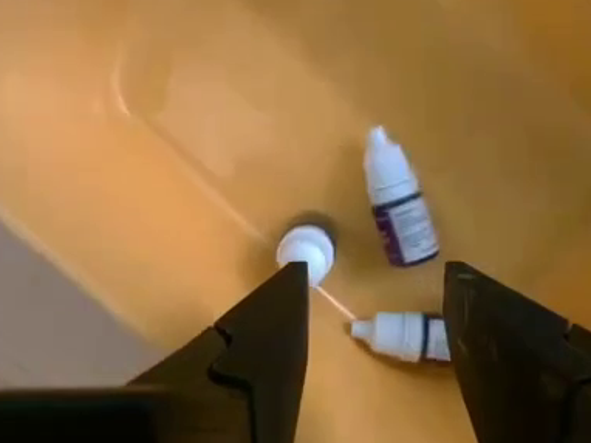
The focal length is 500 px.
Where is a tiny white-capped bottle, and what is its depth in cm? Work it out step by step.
Location: (406, 335)
Endpoints: (399, 313), (399, 358)
Span in the image = 358 − 313 = 45 px
Physical span ≈ 1.6 cm
Depth = focal length × physical span / span in the image = 500 × 1.6 / 45 = 17.8 cm
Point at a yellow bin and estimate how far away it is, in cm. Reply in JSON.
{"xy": [147, 64], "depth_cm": 18.2}
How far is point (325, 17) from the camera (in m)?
0.179
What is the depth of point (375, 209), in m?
0.174
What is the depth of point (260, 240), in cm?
19.1
